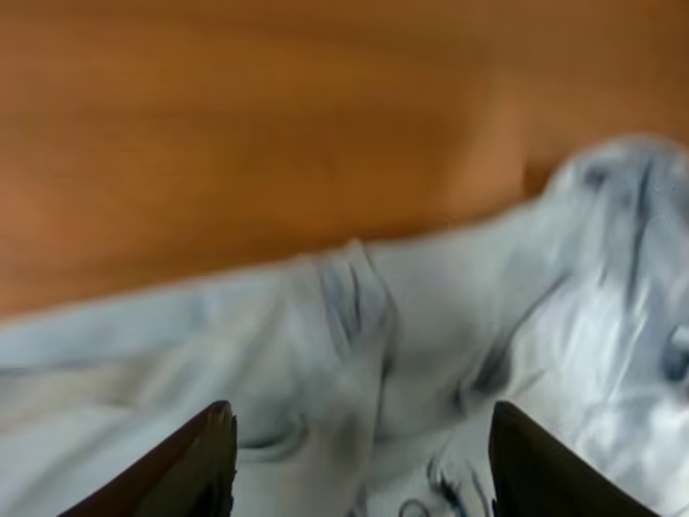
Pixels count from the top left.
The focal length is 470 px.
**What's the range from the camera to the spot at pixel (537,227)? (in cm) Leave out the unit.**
26.3

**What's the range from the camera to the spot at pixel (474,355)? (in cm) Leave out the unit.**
24.2

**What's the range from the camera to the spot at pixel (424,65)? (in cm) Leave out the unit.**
25.1

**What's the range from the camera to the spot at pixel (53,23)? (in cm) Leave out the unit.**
18.2

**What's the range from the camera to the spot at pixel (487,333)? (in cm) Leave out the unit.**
24.8

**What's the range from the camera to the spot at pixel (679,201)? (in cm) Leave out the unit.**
26.0

